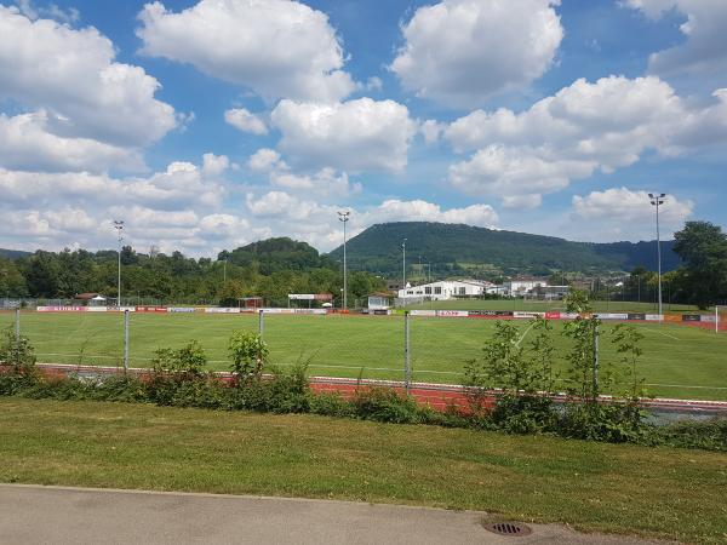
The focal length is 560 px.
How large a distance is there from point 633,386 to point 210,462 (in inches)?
267

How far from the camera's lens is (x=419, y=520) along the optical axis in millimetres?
5684

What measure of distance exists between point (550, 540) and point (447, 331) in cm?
3158

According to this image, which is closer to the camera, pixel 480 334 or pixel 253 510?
pixel 253 510

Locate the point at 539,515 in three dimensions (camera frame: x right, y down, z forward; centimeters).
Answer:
(185, 254, 587)

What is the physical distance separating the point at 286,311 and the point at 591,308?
55.0m

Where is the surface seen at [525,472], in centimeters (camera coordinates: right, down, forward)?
(214, 265, 740)

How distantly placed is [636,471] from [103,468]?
23.1 ft

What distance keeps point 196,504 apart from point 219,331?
98.3 feet

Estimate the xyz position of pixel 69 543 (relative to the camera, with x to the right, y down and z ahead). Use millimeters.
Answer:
(-2674, 2465, 5102)

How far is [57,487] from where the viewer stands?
648 centimetres

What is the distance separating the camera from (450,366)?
65.1ft

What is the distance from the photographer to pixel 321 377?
1625 cm

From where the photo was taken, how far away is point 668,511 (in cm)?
600

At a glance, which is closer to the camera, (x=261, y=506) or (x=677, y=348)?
(x=261, y=506)

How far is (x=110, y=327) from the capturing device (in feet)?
121

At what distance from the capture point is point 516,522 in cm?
570

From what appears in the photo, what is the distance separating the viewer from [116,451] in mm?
8133

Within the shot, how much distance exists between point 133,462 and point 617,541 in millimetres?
5948

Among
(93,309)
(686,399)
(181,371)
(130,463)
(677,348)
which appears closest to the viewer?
(130,463)

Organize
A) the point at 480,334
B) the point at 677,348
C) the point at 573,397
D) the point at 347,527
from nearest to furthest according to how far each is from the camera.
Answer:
the point at 347,527, the point at 573,397, the point at 677,348, the point at 480,334

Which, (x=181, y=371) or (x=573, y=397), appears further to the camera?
(x=181, y=371)

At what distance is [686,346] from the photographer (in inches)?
1112
